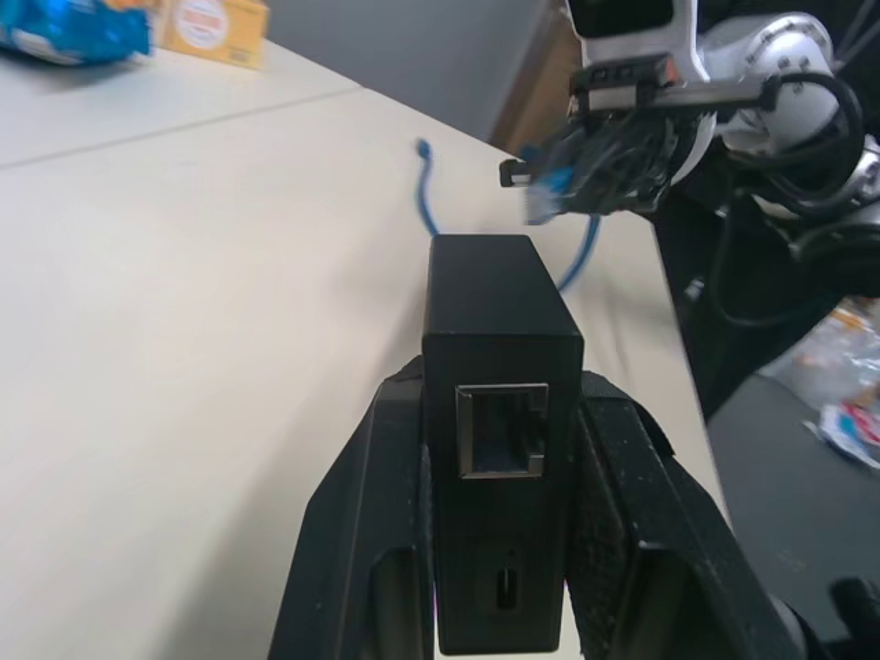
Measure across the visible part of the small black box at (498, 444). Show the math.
True span: about 1.9 cm
Endpoints: (428, 444), (571, 444)
Span in the image = 571 - 428 = 143 px
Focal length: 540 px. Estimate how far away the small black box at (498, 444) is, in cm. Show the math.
Distance from the camera = focal length * true span / span in the image = 540 * 1.9 / 143 = 7.2 cm
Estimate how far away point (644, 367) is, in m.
0.339
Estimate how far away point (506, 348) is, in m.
0.069
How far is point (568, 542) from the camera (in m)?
0.076
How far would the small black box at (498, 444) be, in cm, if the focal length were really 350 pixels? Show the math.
Distance from the camera = focal length * true span / span in the image = 350 * 1.9 / 143 = 4.7 cm
